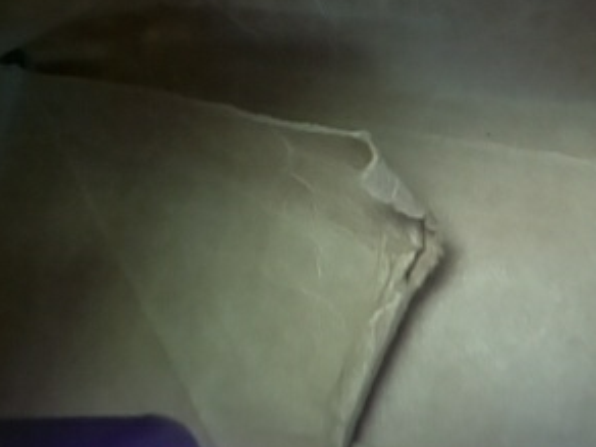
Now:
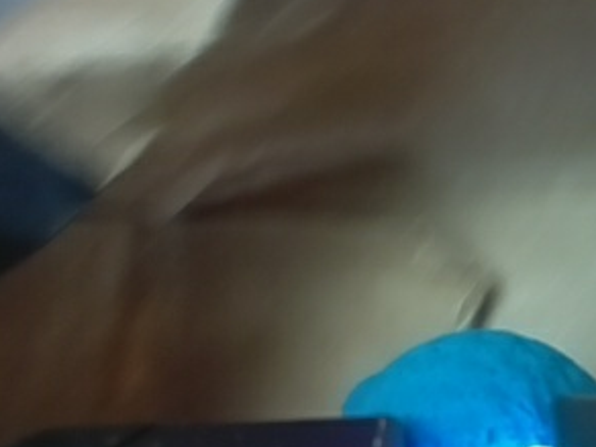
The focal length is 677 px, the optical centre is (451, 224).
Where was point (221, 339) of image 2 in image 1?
[42, 248]
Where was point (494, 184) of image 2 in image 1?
[478, 117]
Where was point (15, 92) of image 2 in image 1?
out of view
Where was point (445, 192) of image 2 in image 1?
[408, 113]
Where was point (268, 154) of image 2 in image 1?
[171, 1]
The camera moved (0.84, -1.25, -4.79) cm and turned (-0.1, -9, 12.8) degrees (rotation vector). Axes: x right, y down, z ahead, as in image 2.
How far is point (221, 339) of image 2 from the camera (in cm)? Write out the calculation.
In image 1: (42, 248)
Lens distortion: too large to triangulate
Depth by eye ~ 18.4 cm
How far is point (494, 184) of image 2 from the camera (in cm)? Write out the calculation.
In image 1: (478, 117)
Lens distortion: small
Corrected for the turn = (478, 117) rotated by (0.1, 9, -12.8) degrees = (560, 99)
Disparity in y = 99 - 184 = -85 px
Pixels from centre = 99 - 224 = -125 px
Depth = (focal length * move down - pixels from centre * move ahead) / disparity = (677 * (-1.25) - (-125) * (-4.79)) / (-85) = (-846.25 - 598.75) / (-85) = -1445 / (-85) = 17.0 cm
